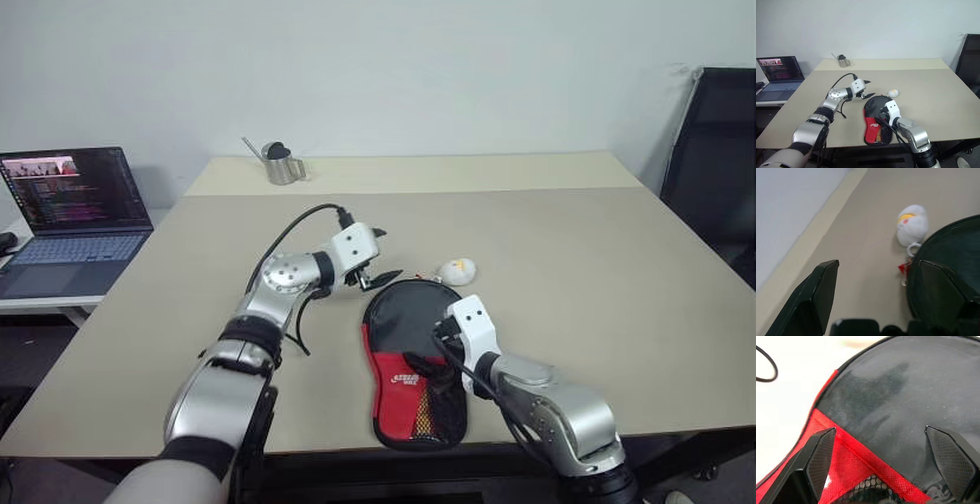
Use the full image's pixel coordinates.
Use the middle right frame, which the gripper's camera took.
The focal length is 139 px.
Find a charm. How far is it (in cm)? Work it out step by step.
Position in the image: (912, 226)
Edges: (896, 225), (928, 225)
Size in pixels = 928 - 896 = 32 px
True size ≈ 5.0 cm
Distance from the camera = focal length · true size / size in pixels = 139 · 5.0 / 32 = 21.7 cm
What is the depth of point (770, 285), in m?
0.384
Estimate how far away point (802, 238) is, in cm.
45.9
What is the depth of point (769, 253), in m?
0.395
